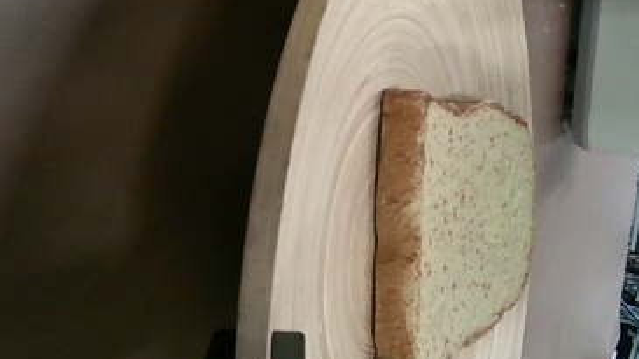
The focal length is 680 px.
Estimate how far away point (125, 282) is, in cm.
18.1
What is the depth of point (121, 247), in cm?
17.8
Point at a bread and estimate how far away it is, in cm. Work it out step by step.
Position in the image: (456, 168)
Edges: (450, 357), (456, 101)
Apparent span = √((456 − 450)² + (357 − 101)²) = 256 px
Physical span ≈ 9.8 cm
Distance from the camera = focal length × physical span ÷ apparent span = 680 × 9.8 ÷ 256 = 26.0 cm
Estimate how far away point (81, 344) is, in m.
0.171
